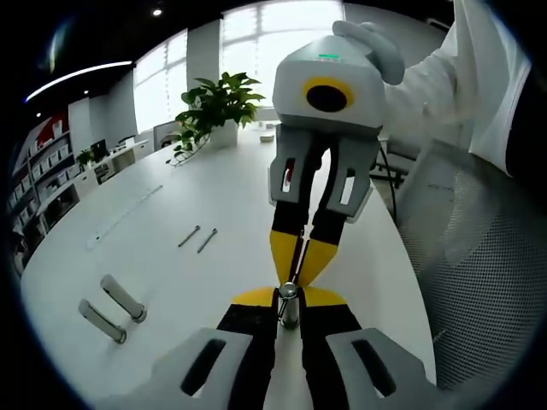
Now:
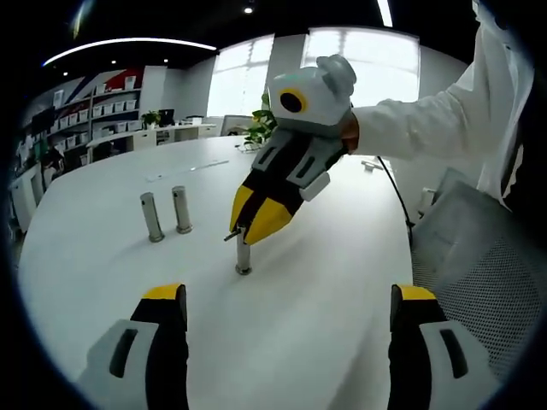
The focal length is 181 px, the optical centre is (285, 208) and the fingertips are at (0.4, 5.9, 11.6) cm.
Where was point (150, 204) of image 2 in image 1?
[92, 313]
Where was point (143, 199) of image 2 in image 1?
[82, 312]
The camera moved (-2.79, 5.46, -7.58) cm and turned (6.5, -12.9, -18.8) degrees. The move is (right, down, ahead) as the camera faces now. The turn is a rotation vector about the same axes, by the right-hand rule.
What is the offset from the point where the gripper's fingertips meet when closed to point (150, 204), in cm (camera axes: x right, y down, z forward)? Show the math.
Match in image 1: (92, 313)
Lens distortion: too large to triangulate
Estimated depth ≈ 18.4 cm
Right of the camera ≈ -17.2 cm
Down from the camera ≈ -0.5 cm
Offset = (right, down, depth) − fingertips = (-17.2, -0.5, 18.4) − (0.4, 5.9, 11.6) = (-17.6, -6.4, 6.8) cm
Between the fingers? no
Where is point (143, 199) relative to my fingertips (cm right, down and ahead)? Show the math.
Match in image 1: (82, 312)
Lens distortion: too large to triangulate
Estimated depth ≈ 17.4 cm
Right of the camera ≈ -17.7 cm
Down from the camera ≈ -1.1 cm
Offset = (right, down, depth) − fingertips = (-17.7, -1.1, 17.4) − (0.4, 5.9, 11.6) = (-18.1, -7.0, 5.8) cm
Between the fingers? no
